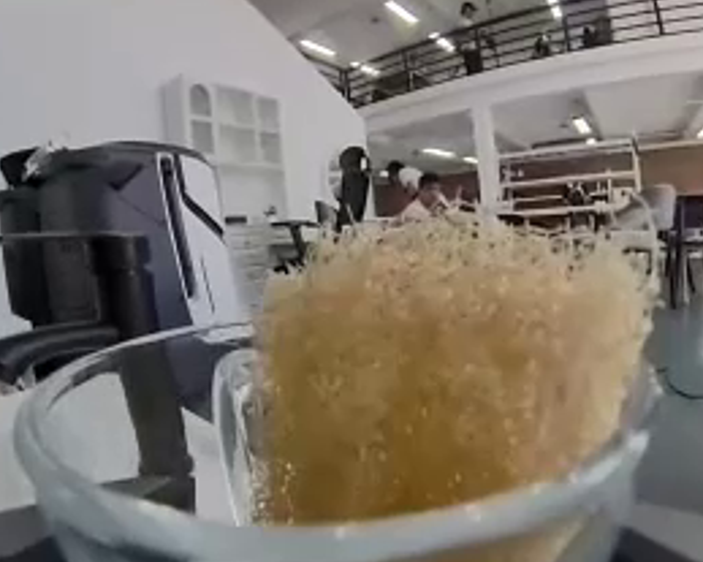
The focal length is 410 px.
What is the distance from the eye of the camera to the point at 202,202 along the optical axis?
5.459 feet

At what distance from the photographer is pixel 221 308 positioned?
5.615 ft

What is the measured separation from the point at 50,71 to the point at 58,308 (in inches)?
66.37

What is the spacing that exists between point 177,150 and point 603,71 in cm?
546.2

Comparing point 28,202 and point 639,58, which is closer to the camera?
point 28,202

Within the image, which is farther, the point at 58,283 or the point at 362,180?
the point at 362,180

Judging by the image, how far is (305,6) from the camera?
675.5cm

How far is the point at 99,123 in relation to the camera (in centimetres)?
237.8

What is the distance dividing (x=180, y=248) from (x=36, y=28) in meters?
1.965

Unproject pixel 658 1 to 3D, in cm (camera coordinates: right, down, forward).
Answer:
(406.3, -369.4, 404.2)

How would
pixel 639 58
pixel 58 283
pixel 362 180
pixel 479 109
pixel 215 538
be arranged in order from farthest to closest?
pixel 479 109, pixel 639 58, pixel 362 180, pixel 58 283, pixel 215 538

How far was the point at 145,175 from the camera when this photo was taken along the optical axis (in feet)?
4.639

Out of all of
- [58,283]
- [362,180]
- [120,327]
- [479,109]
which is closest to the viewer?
[120,327]

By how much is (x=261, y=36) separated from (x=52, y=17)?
1959 millimetres

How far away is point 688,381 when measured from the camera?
1.276 meters

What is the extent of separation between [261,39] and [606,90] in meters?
4.653

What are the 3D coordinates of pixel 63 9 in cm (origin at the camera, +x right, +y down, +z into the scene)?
(-188.6, -177.0, 206.7)

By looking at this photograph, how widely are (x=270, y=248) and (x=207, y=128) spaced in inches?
41.04

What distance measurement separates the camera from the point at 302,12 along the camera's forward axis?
6.834 m

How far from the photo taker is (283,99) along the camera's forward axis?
3.736 metres

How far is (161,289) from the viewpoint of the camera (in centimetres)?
147.2

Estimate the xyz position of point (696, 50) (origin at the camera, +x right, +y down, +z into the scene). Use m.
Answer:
(4.286, -2.858, 3.798)

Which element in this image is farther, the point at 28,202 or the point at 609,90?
the point at 609,90
